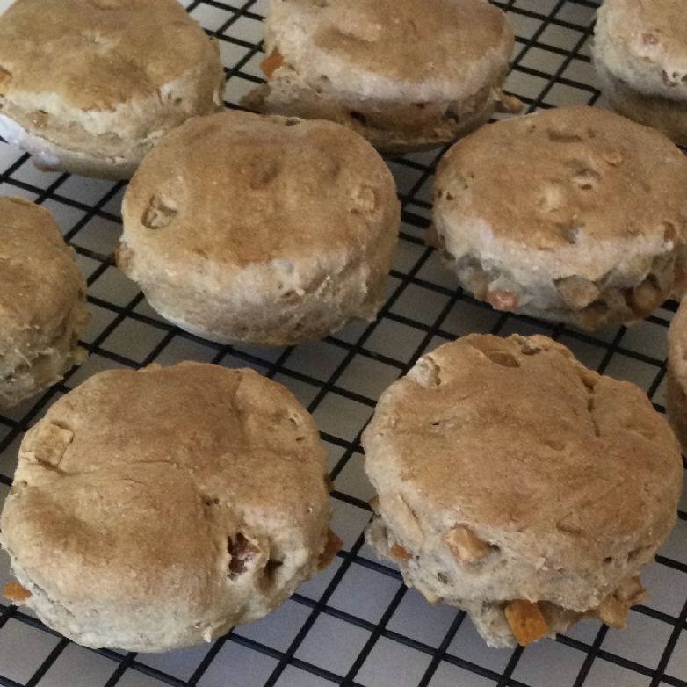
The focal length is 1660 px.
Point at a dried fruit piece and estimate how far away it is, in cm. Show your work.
Location: (619, 603)
Edges: (601, 621), (641, 583)
Span in pixels = √((641 - 601)² + (621 - 583)²) = 55 px
Actual span ≈ 1.1 cm
Distance = focal length · actual span / span in pixels = 1660 · 1.1 / 55 = 33.2 cm
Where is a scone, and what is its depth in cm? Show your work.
Location: (521, 485)
Edges: (381, 401), (647, 561)
Span in pixels = √((647 - 381)² + (561 - 401)²) = 310 px
Actual span ≈ 6.3 cm
Distance = focal length · actual span / span in pixels = 1660 · 6.3 / 310 = 33.7 cm
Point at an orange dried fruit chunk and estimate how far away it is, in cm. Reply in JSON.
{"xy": [466, 545], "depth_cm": 32.8}
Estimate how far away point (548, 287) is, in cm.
39.0
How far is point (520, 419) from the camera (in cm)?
34.2
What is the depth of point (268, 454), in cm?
34.2
